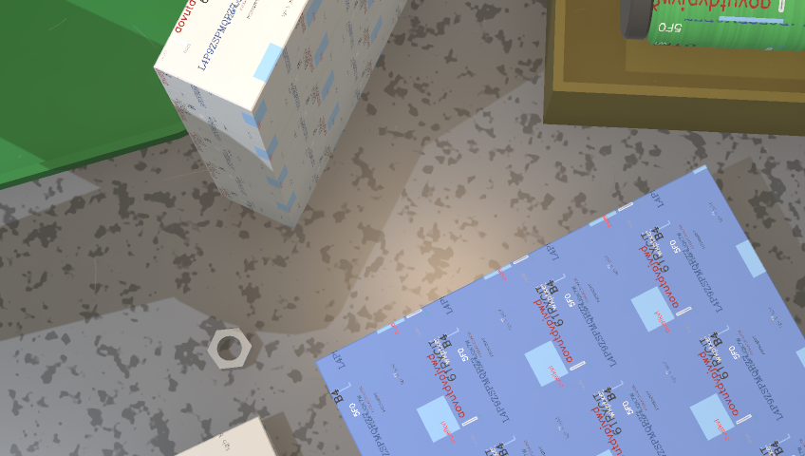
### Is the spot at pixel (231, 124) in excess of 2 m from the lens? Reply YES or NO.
NO

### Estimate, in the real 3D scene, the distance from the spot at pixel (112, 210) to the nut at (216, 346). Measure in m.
0.122

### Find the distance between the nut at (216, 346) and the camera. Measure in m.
0.984

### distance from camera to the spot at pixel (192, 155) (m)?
1.026

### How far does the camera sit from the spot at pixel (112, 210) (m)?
1.018

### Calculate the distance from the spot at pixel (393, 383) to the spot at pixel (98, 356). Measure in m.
0.206

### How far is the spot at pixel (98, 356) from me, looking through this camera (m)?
0.997

